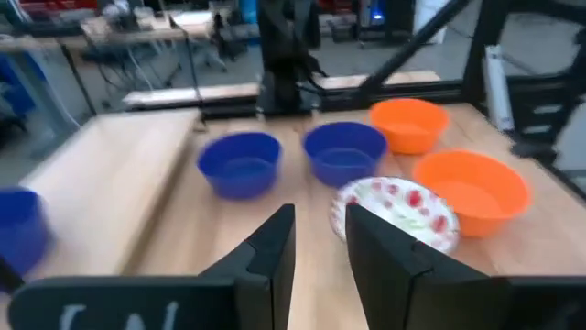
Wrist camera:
Question: In this image, is the spot at (119, 163) over 20 cm away from the camera?
Answer: Yes.

Question: Give me the depth of the spot at (402, 205). Use a full sentence.
Answer: The range from the camera to the spot at (402, 205) is 34 cm.

Question: From where this photo was taken, how far away is the spot at (527, 226)? Use a full sentence.
Answer: The spot at (527, 226) has a depth from the camera of 34 cm.

Question: Check whether the spot at (25, 74) lies at a greater depth than the spot at (432, 22).
Answer: Yes.

Question: How much distance separates the camera from the spot at (27, 204)? Use a full sentence.
Answer: Looking through the camera, the spot at (27, 204) is about 31 cm away.

Question: How far is the spot at (527, 226) away from the spot at (432, 22)? Use a full sentence.
Answer: The direct distance between the spot at (527, 226) and the spot at (432, 22) works out to 37 cm.

Question: Tell me if the spot at (158, 73) is nearer to the camera than 600 cm.
Answer: Yes.

